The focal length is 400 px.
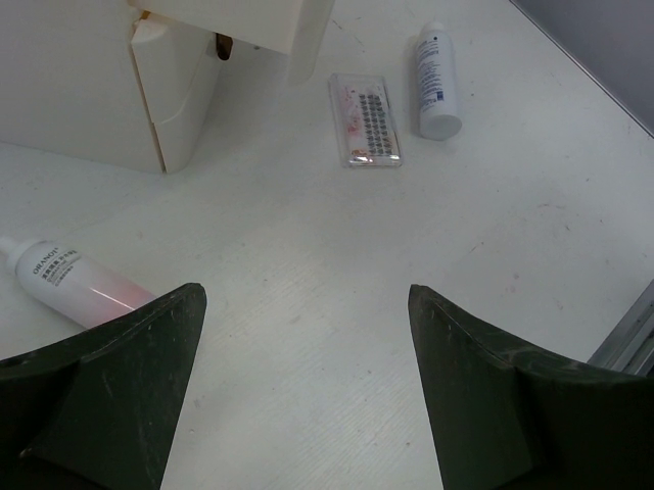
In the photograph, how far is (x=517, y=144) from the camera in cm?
48.2

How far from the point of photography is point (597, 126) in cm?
52.4

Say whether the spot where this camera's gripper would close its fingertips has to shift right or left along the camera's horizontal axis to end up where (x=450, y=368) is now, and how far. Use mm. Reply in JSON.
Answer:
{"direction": "right", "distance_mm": 39}

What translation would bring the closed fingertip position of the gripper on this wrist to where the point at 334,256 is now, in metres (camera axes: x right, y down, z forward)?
(0.020, -0.009, 0.231)

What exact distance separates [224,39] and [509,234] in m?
0.354

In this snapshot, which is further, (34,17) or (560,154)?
(560,154)

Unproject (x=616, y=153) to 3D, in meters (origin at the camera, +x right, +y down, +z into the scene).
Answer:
(0.384, -0.123, 0.512)

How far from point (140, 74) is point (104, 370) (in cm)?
23.5

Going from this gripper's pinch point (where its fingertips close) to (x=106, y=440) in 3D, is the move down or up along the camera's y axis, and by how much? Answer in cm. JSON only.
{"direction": "down", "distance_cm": 2.4}

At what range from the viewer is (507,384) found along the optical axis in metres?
0.071

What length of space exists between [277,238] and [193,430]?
17.4 cm

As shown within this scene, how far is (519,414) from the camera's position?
0.066 m

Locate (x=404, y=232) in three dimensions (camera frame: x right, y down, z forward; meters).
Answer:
(0.086, -0.017, 0.406)

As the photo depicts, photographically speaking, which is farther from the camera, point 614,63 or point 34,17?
point 614,63

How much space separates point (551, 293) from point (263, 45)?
0.369 meters

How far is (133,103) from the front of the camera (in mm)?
284

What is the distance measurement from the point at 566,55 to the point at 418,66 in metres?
0.266

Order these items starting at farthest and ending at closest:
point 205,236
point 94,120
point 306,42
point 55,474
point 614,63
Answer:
point 614,63 > point 205,236 > point 94,120 > point 306,42 > point 55,474

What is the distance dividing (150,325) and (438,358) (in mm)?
79

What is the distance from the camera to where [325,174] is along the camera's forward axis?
41.1 cm

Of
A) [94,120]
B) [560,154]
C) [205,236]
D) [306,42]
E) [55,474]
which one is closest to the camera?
[55,474]

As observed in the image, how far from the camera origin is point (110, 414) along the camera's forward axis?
8.6 cm

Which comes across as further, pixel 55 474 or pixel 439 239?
pixel 439 239

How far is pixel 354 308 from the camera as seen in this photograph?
36.7 cm

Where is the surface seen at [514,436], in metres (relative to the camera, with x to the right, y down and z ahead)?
(0.033, 0.032, 0.068)

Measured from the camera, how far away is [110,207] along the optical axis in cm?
35.3

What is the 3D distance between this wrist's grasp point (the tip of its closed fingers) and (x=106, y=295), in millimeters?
202
